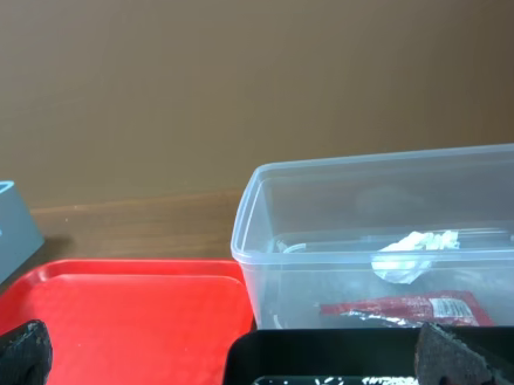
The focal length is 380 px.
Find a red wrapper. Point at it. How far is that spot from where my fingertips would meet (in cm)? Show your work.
Where the fingertips would meet: at (231, 340), depth ≈ 9.5 cm
Red wrapper: at (449, 307), depth ≈ 26.4 cm
Ahead = object depth - fingertip depth = 26.4 - 9.5 = 16.9 cm
Right of the fingertips ≈ 15.2 cm
Down from the fingertips ≈ 4.0 cm
Total distance = √(ahead² + right² + down²) = √(16.9² + 15.2² + 4.0²) = 23.1 cm
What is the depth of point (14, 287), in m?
0.451
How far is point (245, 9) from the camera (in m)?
0.522
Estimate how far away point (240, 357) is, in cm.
28.5
